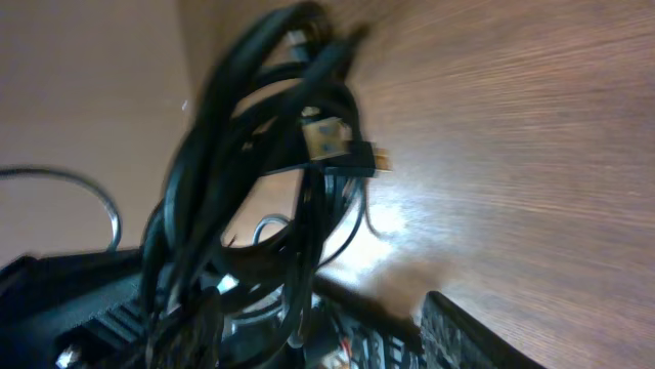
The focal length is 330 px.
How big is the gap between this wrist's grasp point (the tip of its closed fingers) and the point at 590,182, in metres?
0.202

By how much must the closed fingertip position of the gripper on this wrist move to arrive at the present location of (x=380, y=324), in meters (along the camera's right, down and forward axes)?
(0.068, 0.135, 0.305)

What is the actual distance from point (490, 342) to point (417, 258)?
28.0cm

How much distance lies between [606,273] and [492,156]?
0.102 metres

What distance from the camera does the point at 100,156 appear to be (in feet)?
2.437

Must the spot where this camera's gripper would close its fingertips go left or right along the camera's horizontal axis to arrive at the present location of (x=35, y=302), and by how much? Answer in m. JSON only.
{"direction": "left", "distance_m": 0.104}

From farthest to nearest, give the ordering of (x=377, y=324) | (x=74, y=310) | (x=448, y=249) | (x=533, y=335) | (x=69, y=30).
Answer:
(x=69, y=30) → (x=377, y=324) → (x=448, y=249) → (x=533, y=335) → (x=74, y=310)

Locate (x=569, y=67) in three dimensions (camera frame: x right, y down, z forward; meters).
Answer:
(0.151, -0.071, 0.202)

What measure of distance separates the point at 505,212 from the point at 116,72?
83.7 centimetres

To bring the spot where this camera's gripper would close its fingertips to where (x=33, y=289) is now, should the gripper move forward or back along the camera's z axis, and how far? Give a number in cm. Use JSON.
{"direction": "forward", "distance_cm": 3.0}

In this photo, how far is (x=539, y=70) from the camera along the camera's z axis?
0.705ft

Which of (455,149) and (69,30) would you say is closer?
(455,149)

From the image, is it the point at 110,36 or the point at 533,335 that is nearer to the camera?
the point at 533,335

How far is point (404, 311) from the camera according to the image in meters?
0.363

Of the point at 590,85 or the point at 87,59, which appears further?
the point at 87,59

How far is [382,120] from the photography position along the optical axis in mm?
336

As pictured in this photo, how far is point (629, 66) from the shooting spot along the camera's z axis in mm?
180

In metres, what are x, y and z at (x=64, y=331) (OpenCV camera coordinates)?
(-0.096, 0.054, 0.121)

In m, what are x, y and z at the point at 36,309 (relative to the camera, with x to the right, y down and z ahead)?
(-0.102, 0.044, 0.116)

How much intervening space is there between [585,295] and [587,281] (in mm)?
11

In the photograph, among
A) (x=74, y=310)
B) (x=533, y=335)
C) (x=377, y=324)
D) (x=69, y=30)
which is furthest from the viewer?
(x=69, y=30)

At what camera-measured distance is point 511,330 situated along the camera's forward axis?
266 mm

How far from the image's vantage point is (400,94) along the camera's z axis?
1.020 ft

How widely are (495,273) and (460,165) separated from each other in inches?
3.60

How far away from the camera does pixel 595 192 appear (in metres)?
0.204

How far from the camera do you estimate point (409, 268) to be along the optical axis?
13.57 inches

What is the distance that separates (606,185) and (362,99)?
0.220 m
